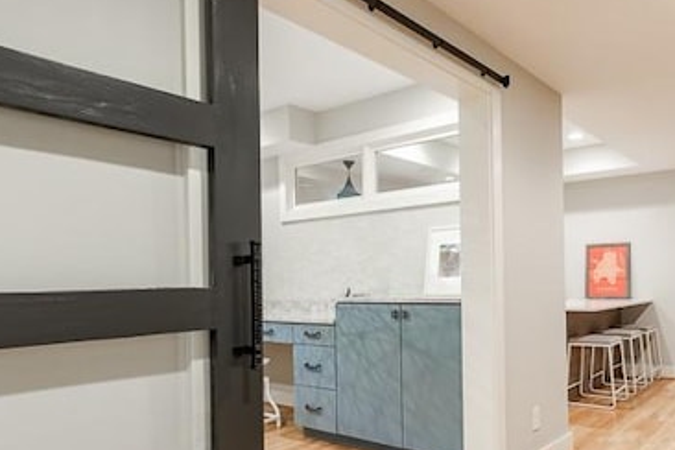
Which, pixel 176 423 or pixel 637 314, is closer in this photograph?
pixel 176 423

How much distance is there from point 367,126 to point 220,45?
3053 millimetres

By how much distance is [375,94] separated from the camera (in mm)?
4422

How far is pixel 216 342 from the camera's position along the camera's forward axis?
1431 millimetres

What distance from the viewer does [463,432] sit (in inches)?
112

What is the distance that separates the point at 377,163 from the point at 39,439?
3.58 metres

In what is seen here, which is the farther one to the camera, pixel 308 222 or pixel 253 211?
pixel 308 222

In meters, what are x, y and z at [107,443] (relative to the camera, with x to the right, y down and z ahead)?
(-0.49, 0.48, 1.31)

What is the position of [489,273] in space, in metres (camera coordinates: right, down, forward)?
(0.77, 0.24, 2.76)

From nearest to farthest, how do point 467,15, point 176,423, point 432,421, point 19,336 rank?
point 19,336
point 176,423
point 467,15
point 432,421

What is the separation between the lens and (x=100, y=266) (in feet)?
4.38

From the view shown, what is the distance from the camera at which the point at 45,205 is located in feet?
4.20

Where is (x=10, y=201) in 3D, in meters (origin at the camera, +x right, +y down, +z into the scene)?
(-0.62, -0.04, 1.24)

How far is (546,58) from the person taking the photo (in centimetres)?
301

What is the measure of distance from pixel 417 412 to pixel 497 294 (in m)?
1.01

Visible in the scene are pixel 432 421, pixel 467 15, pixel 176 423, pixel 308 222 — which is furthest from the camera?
pixel 308 222

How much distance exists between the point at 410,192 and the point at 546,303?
1.47 meters

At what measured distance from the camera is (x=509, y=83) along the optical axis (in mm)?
3002

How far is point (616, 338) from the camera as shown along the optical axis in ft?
15.6

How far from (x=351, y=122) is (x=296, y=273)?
1.44m

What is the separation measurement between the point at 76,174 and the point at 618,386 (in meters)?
5.30

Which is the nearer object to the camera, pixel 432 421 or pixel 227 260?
pixel 227 260

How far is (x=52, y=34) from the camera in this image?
1321 mm
